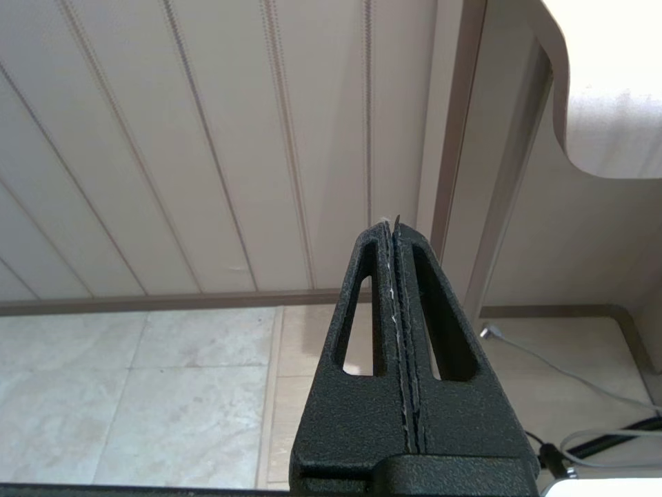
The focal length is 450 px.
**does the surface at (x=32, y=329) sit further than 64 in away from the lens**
no

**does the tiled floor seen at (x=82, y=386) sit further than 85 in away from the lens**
no

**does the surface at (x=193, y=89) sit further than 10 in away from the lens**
yes

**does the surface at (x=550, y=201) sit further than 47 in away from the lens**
no

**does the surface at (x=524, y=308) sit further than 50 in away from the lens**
no

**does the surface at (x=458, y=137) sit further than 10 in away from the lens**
yes

